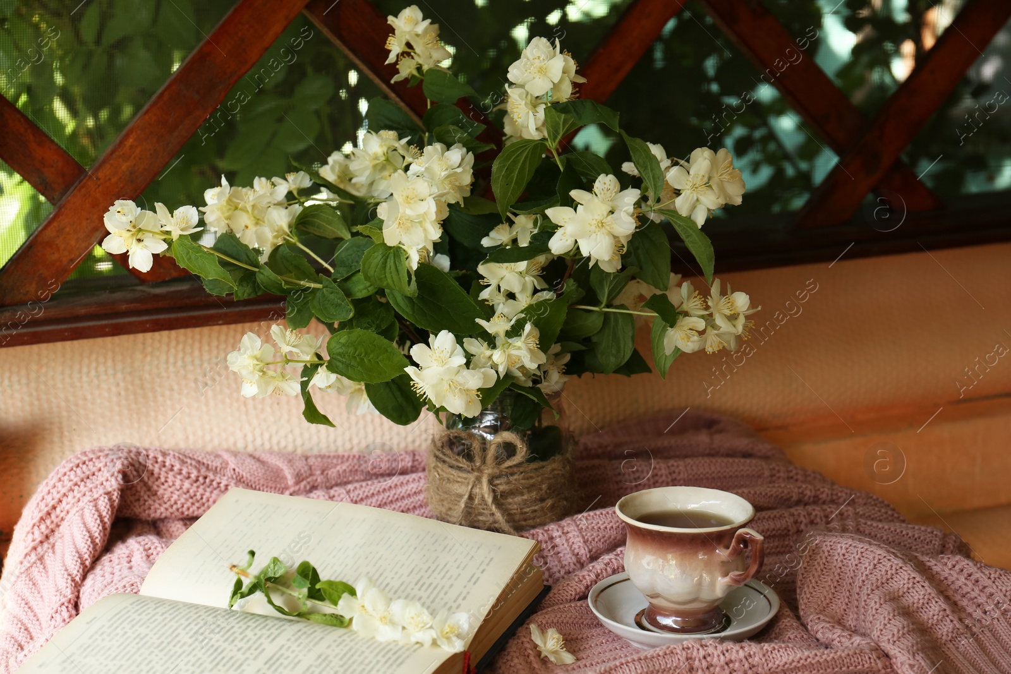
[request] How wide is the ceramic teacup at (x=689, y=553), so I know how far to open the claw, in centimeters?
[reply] I'd say 8.4 cm.
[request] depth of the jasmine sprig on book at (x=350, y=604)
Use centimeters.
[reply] Approximately 69.6 cm.
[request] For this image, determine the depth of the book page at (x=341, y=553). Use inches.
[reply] Around 30.6 in.
